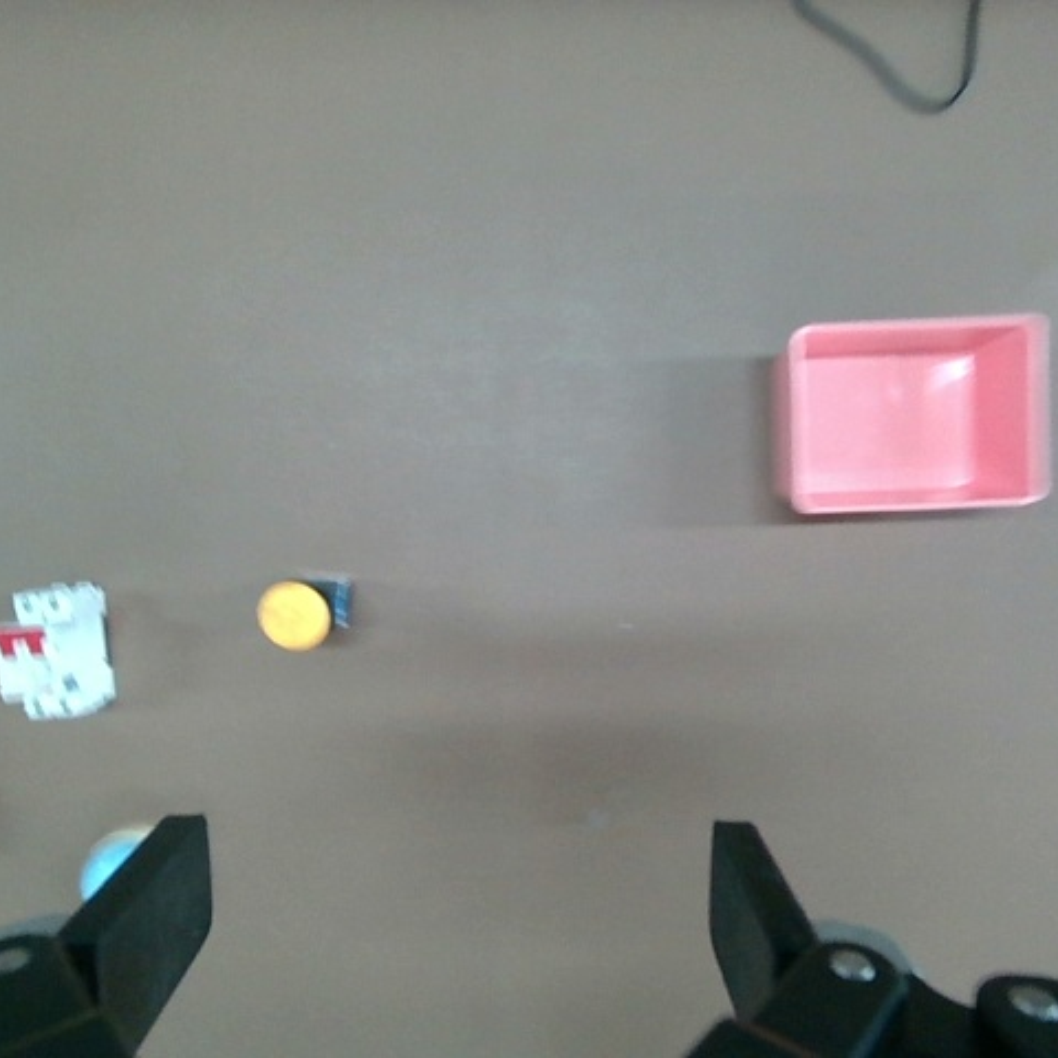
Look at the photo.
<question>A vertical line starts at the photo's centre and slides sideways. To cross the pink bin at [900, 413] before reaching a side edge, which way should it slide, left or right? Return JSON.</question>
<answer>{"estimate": "right"}</answer>
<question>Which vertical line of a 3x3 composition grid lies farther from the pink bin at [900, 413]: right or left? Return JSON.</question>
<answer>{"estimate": "left"}</answer>
